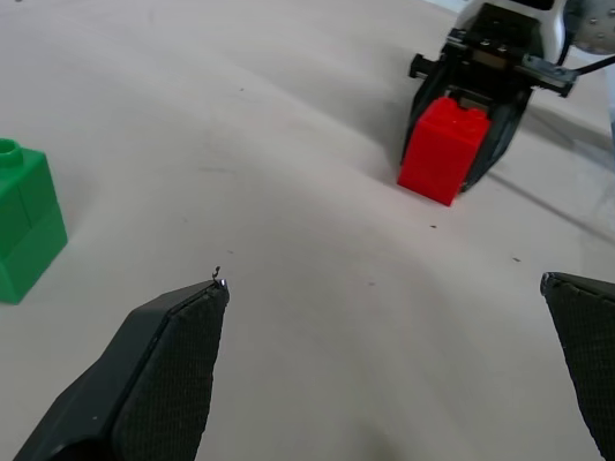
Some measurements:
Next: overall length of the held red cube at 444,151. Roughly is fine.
Approximately 50 millimetres
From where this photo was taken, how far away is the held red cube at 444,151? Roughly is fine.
Approximately 227 millimetres
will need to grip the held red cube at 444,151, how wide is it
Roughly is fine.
Approximately 34 millimetres
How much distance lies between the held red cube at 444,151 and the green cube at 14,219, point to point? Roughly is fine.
Approximately 181 millimetres
